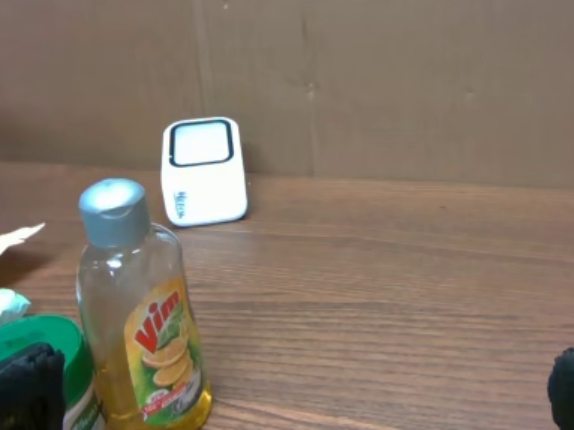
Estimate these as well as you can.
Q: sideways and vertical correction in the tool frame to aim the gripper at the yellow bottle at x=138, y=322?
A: left: 9.3 cm, then down: 9.2 cm
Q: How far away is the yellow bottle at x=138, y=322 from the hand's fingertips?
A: ~18.2 cm
